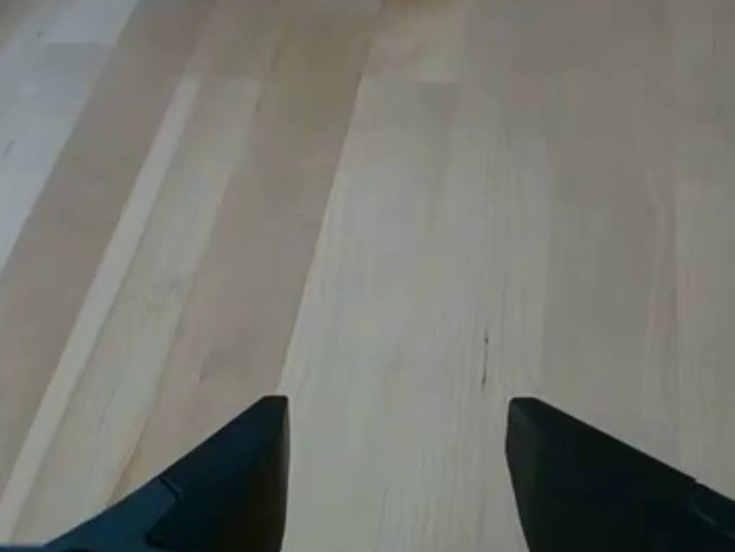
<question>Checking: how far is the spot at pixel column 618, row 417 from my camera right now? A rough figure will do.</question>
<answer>Roughly 23 cm</answer>
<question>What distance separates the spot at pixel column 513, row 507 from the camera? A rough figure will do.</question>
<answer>Roughly 22 cm</answer>
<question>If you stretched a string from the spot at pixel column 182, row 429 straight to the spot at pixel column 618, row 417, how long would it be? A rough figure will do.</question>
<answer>Roughly 16 cm</answer>
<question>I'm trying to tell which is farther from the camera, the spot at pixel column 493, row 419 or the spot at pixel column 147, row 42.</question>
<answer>The spot at pixel column 147, row 42</answer>
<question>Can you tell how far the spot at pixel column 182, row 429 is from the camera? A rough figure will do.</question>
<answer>Roughly 24 cm</answer>
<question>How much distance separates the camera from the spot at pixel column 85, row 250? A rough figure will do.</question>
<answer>Roughly 29 cm</answer>
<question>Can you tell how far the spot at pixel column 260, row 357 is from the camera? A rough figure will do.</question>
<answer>Roughly 26 cm</answer>
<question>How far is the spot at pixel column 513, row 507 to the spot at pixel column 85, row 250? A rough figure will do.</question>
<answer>Roughly 21 cm</answer>
